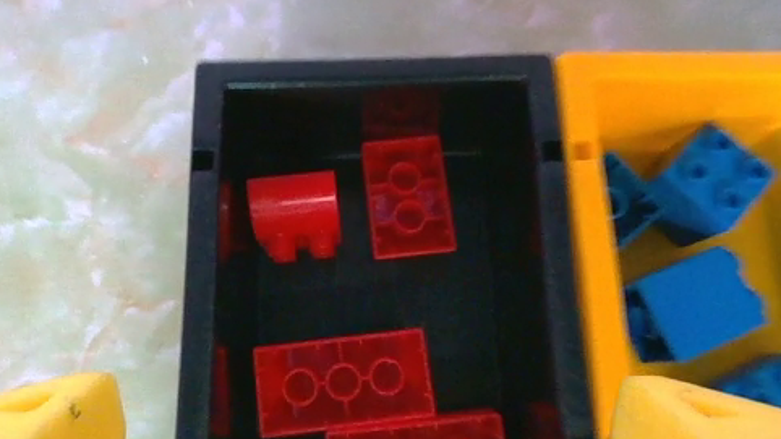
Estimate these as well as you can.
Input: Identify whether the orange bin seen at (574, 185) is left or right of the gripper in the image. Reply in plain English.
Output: The orange bin seen at (574, 185)? right.
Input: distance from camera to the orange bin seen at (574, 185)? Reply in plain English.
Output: Around 7.9 inches.
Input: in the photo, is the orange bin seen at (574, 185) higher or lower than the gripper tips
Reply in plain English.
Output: In the photo, the orange bin seen at (574, 185) appears higher than the gripper tips.
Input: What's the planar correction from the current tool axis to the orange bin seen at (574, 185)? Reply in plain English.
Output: Go 2.5 inches to the right and 1.2 inches down.
